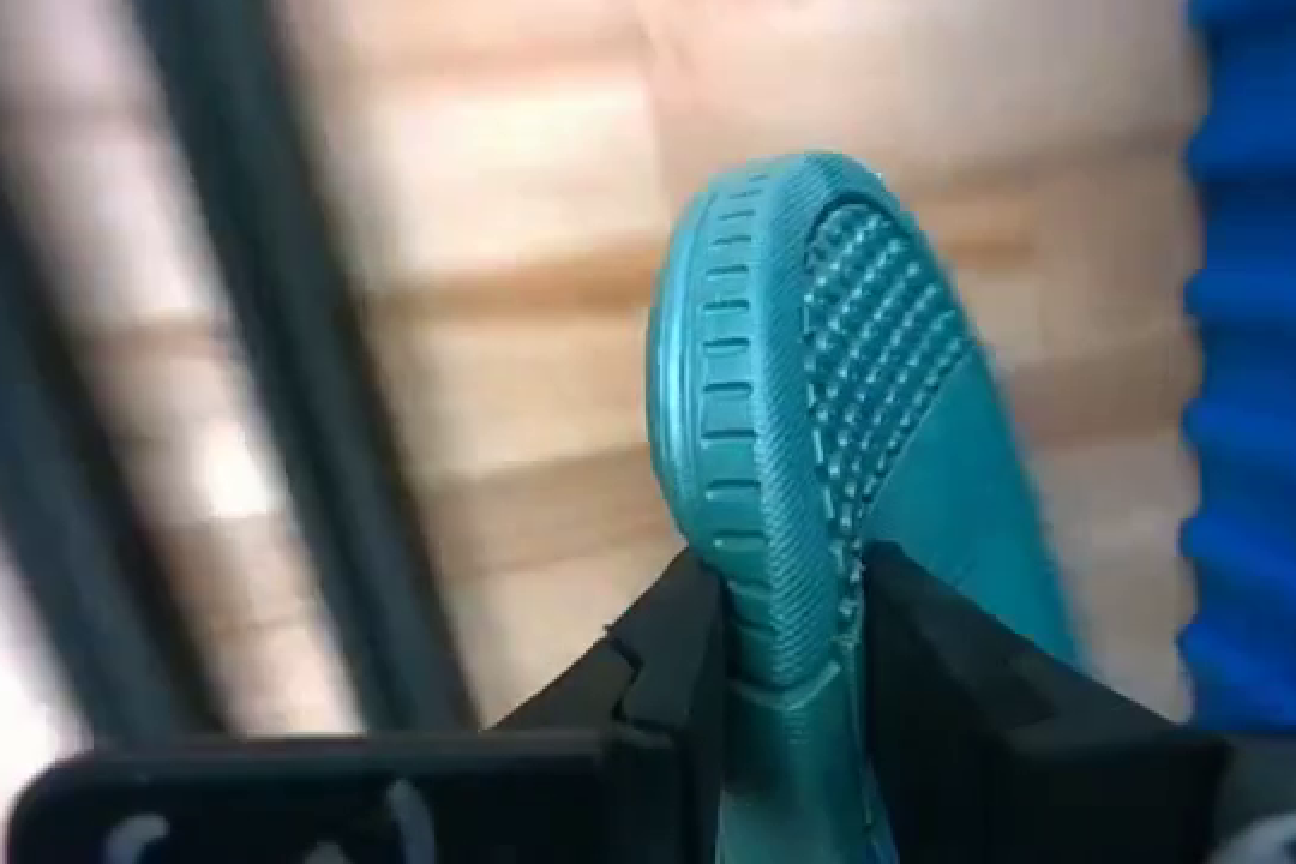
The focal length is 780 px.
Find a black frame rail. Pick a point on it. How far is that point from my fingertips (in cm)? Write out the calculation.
Where the fingertips would meet: at (786, 575), depth: about 11.0 cm
Black frame rail: at (210, 37), depth: about 13.9 cm
Ahead = object depth - fingertip depth = 13.9 - 11.0 = 2.9 cm
Right of the fingertips: about -10.1 cm
Down from the fingertips: about -9.2 cm
Total distance = sqrt(ahead^2 + right^2 + down^2) = sqrt(2.9^2 + (-10.1)^2 + (-9.2)^2) = 14.0 cm
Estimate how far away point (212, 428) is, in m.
0.159
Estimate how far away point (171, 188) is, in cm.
14.6
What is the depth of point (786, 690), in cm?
8.9
